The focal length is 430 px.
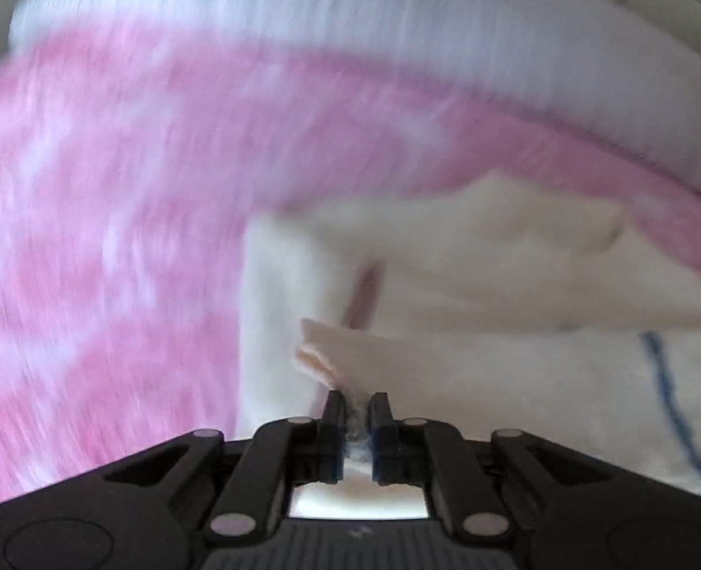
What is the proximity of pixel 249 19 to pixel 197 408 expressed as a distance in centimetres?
45.0

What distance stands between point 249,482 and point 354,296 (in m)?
0.183

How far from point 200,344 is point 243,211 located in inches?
4.42

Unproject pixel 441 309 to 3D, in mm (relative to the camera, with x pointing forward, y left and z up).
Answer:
(263, -56, -15)

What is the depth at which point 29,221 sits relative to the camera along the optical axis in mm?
277

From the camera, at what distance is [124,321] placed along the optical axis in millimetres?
243

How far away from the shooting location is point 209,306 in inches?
10.15

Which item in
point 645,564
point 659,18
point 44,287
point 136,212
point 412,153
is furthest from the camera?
point 659,18

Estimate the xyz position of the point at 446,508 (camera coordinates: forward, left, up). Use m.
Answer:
(0.064, -0.016, -0.037)

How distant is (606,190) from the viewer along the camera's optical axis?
38.3cm

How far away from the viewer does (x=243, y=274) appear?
0.837ft

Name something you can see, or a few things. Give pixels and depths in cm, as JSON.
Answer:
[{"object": "pink blanket", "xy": [80, 229], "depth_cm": 28.1}]

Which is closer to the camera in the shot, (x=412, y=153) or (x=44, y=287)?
(x=44, y=287)

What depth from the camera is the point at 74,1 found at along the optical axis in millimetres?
444

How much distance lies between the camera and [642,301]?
291mm

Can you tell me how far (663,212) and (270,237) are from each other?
0.413 m

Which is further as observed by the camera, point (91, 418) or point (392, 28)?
point (392, 28)

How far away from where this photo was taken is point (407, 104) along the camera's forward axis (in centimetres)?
41.9
